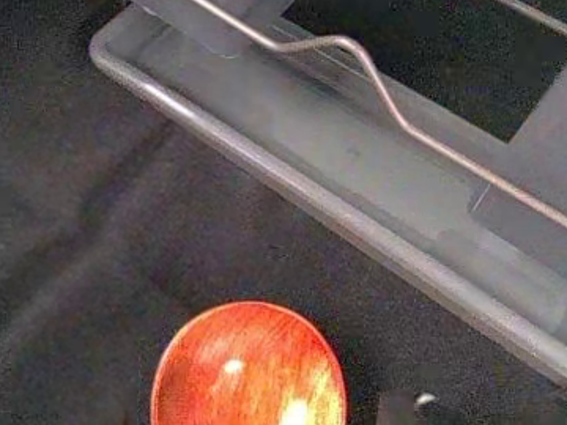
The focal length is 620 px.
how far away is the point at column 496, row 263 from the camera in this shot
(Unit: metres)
0.238
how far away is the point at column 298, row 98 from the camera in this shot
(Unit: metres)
0.262
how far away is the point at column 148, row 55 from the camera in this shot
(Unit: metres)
0.260
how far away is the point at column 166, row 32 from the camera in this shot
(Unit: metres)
0.264
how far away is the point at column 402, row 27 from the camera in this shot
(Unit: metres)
0.298
